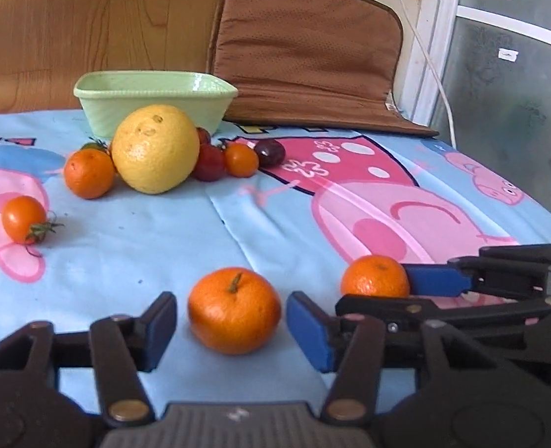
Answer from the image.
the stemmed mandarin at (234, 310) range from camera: 5.5 in.
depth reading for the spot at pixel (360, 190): 13.0 in.
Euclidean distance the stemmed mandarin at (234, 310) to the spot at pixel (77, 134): 12.4 in.
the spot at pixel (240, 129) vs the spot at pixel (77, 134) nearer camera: The spot at pixel (77, 134).
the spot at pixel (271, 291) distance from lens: 6.0 in.
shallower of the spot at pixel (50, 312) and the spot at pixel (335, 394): The spot at pixel (335, 394).
